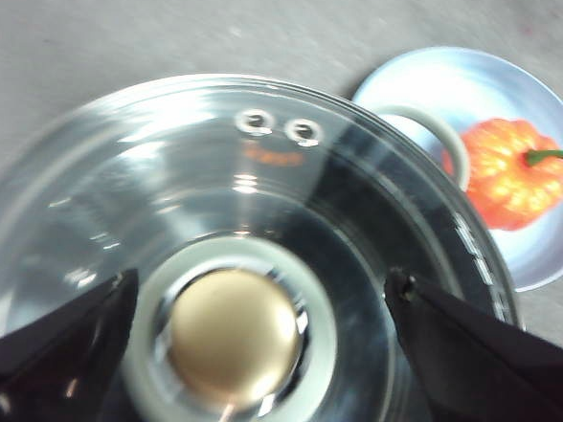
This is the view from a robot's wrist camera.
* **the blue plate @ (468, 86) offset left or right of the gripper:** right 18 cm
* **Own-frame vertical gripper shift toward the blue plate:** up
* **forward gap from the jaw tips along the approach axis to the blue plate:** 27 cm
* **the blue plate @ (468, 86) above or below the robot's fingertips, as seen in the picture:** above
